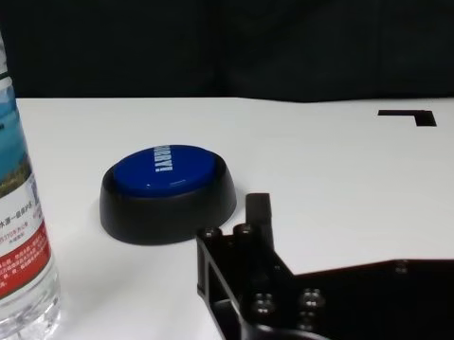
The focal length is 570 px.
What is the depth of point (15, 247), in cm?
24.0
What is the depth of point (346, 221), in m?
0.35
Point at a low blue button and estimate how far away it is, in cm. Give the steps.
Position in the image: (160, 171)
Opposite edges: (113, 176), (214, 166)
Size in pixels = sqrt((214 - 113)**2 + (176 - 166)**2) = 101 px
True size ~ 6.2 cm
Distance = focal length * true size / size in pixels = 570 * 6.2 / 101 = 35.0 cm
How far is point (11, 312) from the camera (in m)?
0.25
